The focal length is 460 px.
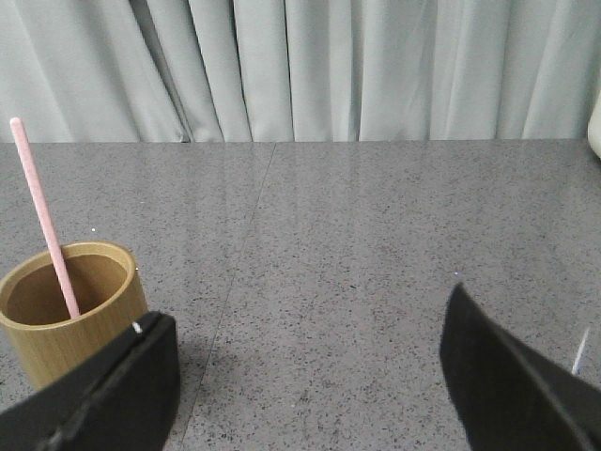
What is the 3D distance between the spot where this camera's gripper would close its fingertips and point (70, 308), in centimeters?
24.9

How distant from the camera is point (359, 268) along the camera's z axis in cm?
48.6

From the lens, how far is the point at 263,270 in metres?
0.49

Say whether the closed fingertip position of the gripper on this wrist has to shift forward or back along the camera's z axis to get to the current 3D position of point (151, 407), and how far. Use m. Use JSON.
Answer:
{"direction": "back", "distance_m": 0.017}

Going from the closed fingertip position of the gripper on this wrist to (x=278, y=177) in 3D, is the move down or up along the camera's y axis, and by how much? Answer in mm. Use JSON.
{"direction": "up", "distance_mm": 86}

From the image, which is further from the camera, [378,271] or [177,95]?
[177,95]

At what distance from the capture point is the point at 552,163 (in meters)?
0.66

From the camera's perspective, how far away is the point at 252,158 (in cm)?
72.2

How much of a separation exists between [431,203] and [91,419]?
21.80 inches

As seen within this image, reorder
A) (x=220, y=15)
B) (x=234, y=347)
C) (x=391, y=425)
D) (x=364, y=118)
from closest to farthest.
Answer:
(x=391, y=425) → (x=234, y=347) → (x=220, y=15) → (x=364, y=118)

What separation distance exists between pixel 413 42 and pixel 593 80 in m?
0.27

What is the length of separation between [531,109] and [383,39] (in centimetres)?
25.3

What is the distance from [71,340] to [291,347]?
18.8 centimetres

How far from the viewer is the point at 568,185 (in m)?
0.61

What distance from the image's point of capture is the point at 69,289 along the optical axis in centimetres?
30.8

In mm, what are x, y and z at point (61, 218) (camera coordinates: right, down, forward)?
(-302, 5, 597)

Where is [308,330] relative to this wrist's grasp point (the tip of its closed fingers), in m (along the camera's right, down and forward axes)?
(0.007, 0.072, 0.299)

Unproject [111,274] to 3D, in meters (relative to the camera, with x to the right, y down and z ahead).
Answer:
(-0.129, 0.042, 0.323)

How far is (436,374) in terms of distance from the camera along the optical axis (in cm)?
37.0

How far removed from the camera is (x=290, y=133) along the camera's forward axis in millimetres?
767

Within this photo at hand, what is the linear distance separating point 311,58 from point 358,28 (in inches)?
3.14

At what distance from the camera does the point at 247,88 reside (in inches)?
28.91

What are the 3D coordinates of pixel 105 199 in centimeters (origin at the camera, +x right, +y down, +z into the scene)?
(-26.1, -2.0, 63.2)

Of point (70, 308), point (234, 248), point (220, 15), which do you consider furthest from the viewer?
point (220, 15)

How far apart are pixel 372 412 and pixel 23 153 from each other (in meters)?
0.29

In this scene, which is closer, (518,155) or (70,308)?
(70,308)

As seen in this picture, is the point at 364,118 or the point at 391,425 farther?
the point at 364,118
